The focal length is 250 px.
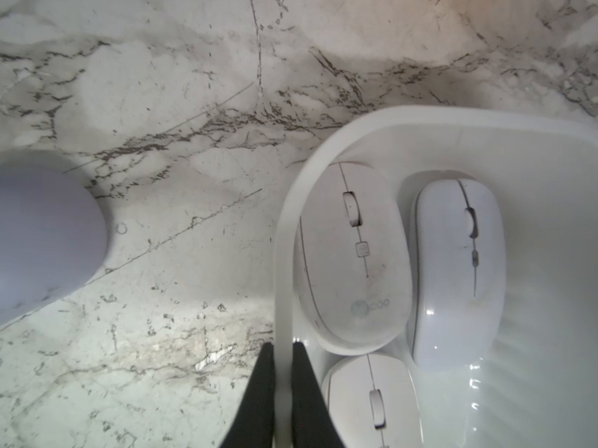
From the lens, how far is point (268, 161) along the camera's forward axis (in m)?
0.14

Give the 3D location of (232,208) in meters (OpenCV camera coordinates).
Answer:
(-0.037, -0.008, 0.136)

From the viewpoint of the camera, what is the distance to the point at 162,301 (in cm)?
13.1

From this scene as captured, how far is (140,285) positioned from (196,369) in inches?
2.09

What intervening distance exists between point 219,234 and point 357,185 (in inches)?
3.02

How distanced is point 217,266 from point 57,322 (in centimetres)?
8.1

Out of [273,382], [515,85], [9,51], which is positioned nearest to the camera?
[273,382]

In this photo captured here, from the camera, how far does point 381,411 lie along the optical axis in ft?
0.43

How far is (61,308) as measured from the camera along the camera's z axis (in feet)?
0.39

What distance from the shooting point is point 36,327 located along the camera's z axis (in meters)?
0.12

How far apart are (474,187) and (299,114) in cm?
10.1

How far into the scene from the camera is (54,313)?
0.12 m

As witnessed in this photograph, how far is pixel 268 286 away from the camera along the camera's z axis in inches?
5.67

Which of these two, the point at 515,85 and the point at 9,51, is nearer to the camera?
the point at 9,51

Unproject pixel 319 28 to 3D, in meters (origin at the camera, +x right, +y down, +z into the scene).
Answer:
(0.011, -0.103, 0.140)

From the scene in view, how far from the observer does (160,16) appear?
0.397ft

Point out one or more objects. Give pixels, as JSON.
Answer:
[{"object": "white rounded plastic storage box", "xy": [440, 115]}]

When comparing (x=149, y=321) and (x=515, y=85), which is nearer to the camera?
(x=149, y=321)
